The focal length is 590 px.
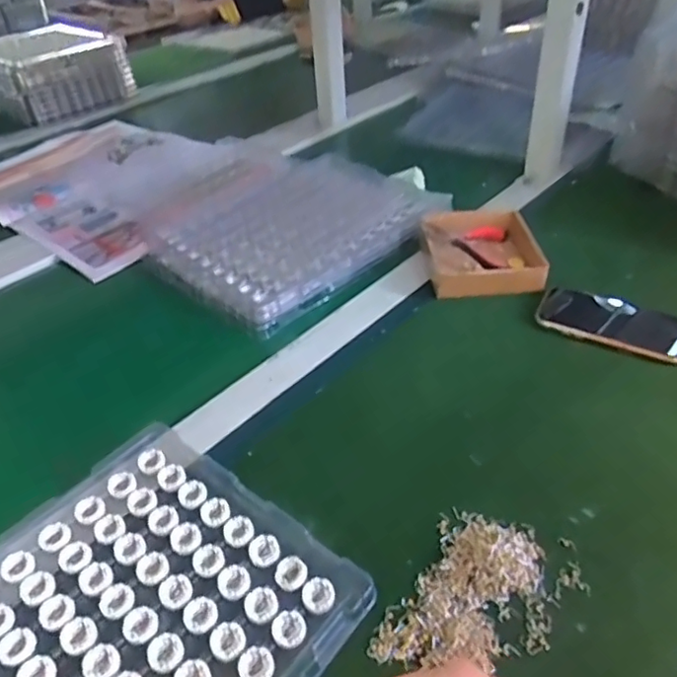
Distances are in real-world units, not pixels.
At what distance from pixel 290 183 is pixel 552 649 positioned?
0.71 metres

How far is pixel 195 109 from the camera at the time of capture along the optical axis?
1.79 meters

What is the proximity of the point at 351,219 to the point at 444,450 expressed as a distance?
1.351 feet

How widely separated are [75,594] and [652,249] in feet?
3.06

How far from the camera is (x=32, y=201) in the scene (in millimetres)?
1008

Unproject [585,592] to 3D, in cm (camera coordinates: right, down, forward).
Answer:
(18.0, 18.5, 43.2)

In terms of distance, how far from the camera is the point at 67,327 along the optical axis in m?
0.84

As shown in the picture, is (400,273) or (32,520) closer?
(32,520)

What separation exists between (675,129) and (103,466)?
850 millimetres

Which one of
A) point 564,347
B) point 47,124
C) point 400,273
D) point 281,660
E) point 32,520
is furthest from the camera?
point 47,124

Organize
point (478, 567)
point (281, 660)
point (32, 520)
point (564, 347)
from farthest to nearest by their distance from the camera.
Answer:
point (564, 347), point (32, 520), point (478, 567), point (281, 660)

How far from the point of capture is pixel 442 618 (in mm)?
416

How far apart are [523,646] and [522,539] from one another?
8.2 cm

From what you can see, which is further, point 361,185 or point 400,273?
point 361,185

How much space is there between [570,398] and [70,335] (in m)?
0.67

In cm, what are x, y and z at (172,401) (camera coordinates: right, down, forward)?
(-23.8, 9.0, 84.9)

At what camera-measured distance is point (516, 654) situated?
401 millimetres

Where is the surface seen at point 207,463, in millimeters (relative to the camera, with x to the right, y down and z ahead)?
(-117, 111, 528)

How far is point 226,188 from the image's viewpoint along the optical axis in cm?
89.0

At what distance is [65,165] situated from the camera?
112.0 cm

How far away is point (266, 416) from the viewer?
0.59m

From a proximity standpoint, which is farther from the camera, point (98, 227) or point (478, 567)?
point (98, 227)

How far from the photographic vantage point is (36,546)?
0.47 metres
